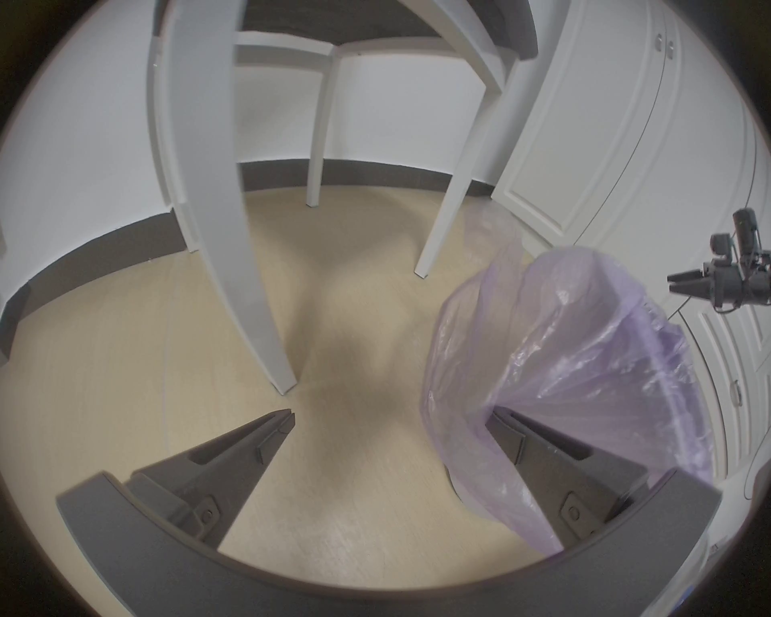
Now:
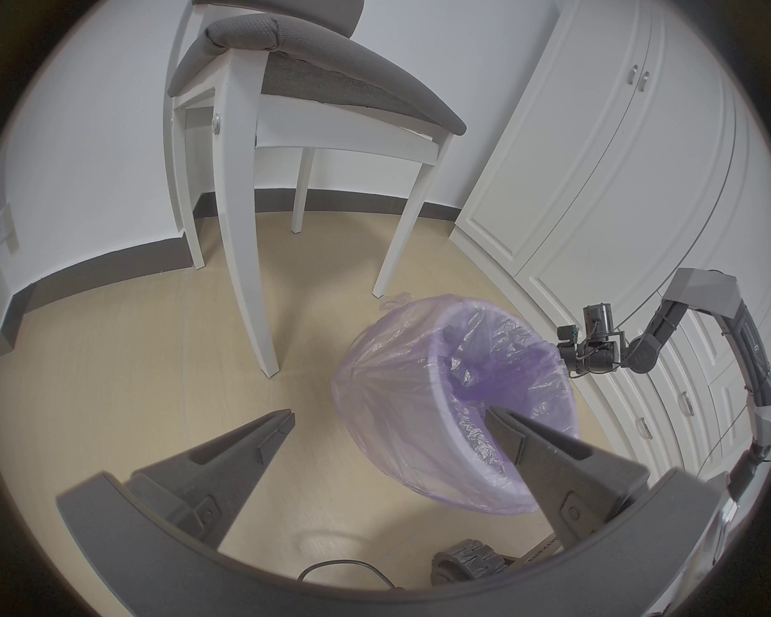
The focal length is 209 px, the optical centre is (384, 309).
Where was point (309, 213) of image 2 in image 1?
[326, 187]
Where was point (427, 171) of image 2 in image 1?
[491, 101]
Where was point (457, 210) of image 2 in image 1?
[489, 185]
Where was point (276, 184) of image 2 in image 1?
[286, 155]
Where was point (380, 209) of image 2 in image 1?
[408, 183]
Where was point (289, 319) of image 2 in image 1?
[308, 309]
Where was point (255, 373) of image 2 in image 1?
[261, 388]
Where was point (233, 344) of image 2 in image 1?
[230, 346]
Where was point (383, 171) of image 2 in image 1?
[409, 139]
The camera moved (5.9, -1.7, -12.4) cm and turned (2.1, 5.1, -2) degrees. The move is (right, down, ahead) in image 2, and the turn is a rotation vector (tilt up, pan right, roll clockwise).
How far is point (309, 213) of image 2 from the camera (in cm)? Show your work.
In image 1: (326, 187)
Lens distortion: too large to triangulate
Estimated depth ≈ 75.5 cm
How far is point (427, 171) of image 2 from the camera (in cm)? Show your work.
In image 1: (491, 101)
Lens distortion: too large to triangulate
Estimated depth ≈ 33.4 cm
